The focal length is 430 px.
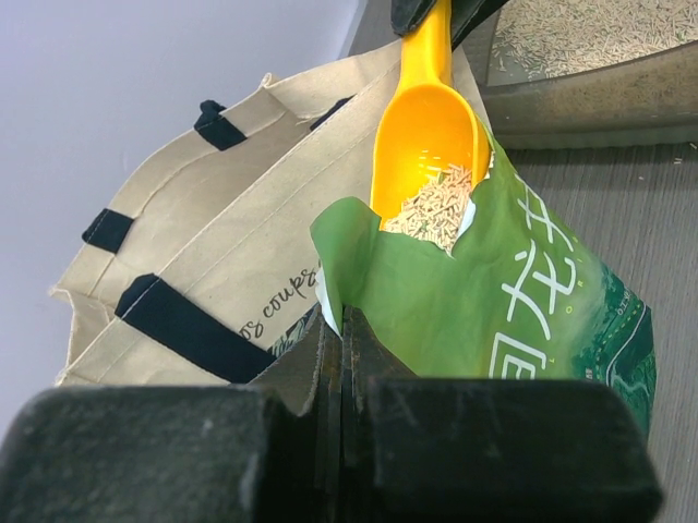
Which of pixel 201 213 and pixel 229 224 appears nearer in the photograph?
pixel 229 224

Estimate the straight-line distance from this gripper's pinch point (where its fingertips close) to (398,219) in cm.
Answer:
9.6

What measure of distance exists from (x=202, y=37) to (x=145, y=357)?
1.318 feet

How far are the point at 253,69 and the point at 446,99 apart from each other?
1.433 feet

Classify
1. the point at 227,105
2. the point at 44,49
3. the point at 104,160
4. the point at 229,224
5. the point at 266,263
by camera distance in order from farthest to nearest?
the point at 227,105
the point at 104,160
the point at 44,49
the point at 266,263
the point at 229,224

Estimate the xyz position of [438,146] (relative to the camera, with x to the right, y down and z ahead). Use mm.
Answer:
(47, -62, 227)

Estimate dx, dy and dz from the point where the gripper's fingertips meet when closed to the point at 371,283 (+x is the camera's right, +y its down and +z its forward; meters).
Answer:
(0.012, -0.010, 0.019)

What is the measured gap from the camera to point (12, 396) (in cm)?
42.2

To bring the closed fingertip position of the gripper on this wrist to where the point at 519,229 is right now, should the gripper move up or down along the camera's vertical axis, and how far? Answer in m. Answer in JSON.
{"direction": "up", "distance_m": 0.034}

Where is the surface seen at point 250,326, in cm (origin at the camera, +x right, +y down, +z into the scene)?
(-7.5, 4.7, 32.3)

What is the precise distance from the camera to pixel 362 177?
0.274 meters

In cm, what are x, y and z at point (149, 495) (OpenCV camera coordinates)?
(-1.4, 1.6, 2.9)

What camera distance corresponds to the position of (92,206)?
44.9cm

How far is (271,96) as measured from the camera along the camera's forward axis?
0.285 m

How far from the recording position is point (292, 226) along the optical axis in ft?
0.966

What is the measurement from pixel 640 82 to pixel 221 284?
326mm

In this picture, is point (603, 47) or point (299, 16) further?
point (299, 16)

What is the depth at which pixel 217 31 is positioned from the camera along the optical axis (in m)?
0.523

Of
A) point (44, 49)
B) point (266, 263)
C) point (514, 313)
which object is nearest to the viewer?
point (514, 313)

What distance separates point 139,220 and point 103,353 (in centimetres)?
16.6

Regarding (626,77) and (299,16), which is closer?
(626,77)

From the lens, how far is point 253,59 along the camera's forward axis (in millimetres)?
567

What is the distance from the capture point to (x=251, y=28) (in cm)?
55.7

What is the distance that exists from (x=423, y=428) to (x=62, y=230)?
19.80 inches

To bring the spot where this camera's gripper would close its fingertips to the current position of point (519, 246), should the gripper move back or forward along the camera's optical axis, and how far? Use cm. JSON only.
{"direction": "forward", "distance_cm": 5.1}

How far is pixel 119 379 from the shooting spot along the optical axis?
11.38 inches

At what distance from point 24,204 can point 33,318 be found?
114 millimetres
